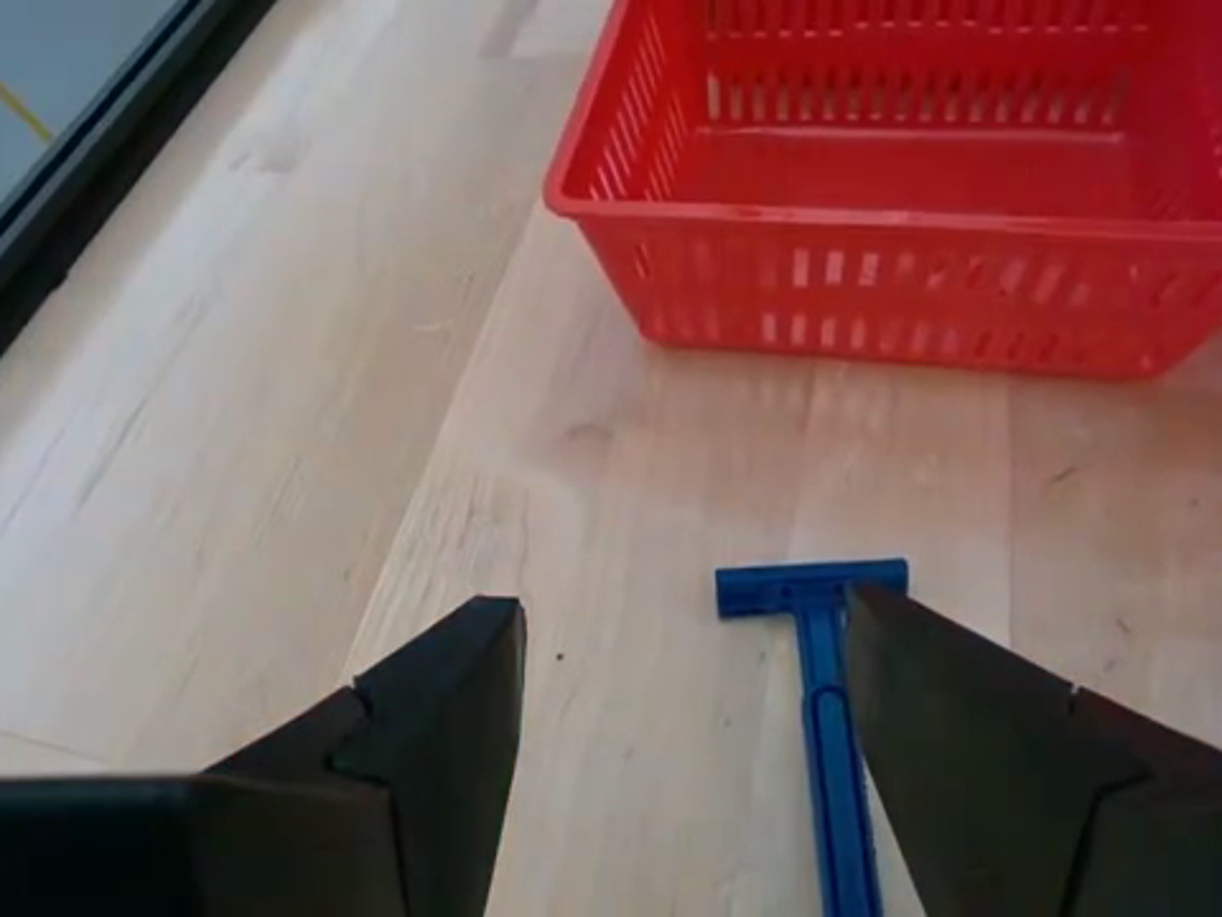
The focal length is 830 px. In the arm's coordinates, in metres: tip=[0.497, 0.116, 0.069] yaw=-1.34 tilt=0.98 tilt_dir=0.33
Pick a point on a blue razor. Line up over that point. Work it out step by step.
Blue razor: pixel (815, 689)
Where the gripper would land: (708, 761)
Offset right in the picture ~ 0.024 m
Offset up in the picture ~ 0.013 m
Picture right, in the arm's axes = (cos(yaw), sin(yaw)) = (cos(-1.34), sin(-1.34)) = (0.229, -0.973)
Picture up, in the arm's axes = (-sin(yaw), cos(yaw)) = (0.973, 0.229)
Move = offset right * picture right + offset up * picture up = 0.024 * (0.229, -0.973) + 0.013 * (0.973, 0.229) = (0.018, -0.020) m
New position = tip + move = (0.497, 0.116) + (0.018, -0.020) = (0.515, 0.096) m
Length of the move = sqrt(0.018**2 + (-0.020)**2) = 0.027 m
Lined up before the move (within 0.02 m)? 0.027 >= 0.02, so no
